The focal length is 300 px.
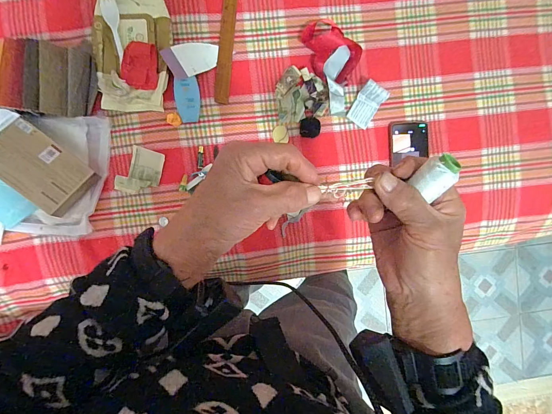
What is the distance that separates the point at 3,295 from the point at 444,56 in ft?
3.19

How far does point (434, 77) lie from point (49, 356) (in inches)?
28.26

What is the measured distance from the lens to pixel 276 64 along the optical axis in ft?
1.91

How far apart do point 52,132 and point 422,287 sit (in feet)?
2.04

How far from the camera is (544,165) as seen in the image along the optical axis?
61.5cm

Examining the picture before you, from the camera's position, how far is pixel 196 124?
0.57 meters

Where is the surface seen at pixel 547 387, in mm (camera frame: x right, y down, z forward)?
(1307, 866, 1434)

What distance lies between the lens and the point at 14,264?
55.6 centimetres

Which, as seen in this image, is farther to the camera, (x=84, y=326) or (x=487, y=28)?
(x=487, y=28)

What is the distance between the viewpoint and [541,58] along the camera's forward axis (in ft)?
2.03

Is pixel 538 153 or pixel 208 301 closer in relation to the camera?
pixel 208 301

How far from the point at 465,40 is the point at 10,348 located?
82.6 cm

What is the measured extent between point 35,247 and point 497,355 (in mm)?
1767

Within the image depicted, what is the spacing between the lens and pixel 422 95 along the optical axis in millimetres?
601

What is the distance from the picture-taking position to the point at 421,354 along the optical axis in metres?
0.26

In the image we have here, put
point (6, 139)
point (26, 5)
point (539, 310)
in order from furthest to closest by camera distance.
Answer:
point (539, 310) → point (26, 5) → point (6, 139)

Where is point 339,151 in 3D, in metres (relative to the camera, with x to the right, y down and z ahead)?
(0.125, -0.109, 0.588)

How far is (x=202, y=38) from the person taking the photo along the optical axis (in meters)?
0.56

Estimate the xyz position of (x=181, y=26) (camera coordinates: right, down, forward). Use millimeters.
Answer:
(-175, -335, 554)

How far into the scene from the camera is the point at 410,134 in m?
0.59

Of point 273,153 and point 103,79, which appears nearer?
point 273,153

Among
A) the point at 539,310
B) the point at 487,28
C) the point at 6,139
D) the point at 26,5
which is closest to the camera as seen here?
the point at 6,139

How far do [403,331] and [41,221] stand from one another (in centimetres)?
63.0
